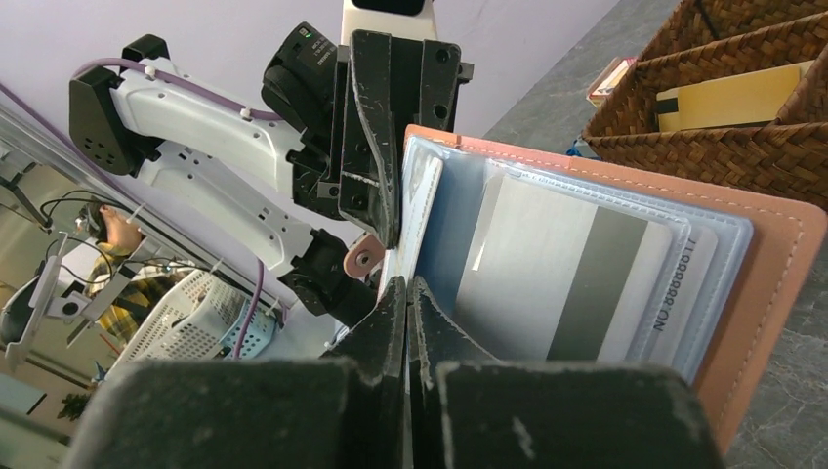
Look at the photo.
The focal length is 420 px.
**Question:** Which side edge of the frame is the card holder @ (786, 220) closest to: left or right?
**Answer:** Right

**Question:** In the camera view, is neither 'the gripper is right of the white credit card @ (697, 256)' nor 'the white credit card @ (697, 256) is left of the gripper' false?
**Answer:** No

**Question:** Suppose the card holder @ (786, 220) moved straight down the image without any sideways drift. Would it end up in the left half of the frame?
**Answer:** No

